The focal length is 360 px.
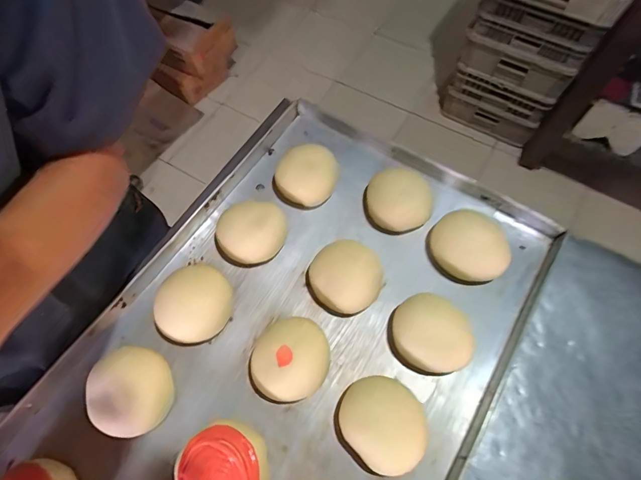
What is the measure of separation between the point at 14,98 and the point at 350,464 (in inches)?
17.18

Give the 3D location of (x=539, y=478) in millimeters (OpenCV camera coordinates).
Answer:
(237, 258, 395)

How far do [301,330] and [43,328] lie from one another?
0.917ft

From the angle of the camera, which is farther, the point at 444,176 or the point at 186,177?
the point at 186,177

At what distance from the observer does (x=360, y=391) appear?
0.404 meters

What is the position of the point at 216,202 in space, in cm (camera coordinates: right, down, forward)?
(-15.2, -5.4, 53.1)

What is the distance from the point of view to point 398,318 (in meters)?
0.433

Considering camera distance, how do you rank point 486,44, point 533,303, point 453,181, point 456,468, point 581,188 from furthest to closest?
point 581,188 → point 486,44 → point 453,181 → point 533,303 → point 456,468

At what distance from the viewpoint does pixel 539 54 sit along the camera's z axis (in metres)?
1.248

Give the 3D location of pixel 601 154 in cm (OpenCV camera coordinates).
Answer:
(102.1, -30.9, 132.5)

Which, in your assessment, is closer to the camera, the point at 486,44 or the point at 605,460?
the point at 605,460

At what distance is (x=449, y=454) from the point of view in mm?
396

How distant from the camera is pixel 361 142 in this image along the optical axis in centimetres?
58.3

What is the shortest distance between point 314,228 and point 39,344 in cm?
35.0

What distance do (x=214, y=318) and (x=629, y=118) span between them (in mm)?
1434

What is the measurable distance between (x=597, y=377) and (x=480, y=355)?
0.463ft

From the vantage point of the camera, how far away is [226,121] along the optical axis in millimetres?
1690

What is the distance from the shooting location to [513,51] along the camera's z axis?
128.3cm

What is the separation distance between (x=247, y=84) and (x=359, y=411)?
166.2 centimetres

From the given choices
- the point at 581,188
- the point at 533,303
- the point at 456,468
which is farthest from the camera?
the point at 581,188

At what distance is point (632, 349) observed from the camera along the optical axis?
17.59 inches

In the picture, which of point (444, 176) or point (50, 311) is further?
point (444, 176)

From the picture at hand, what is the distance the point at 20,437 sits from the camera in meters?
0.418
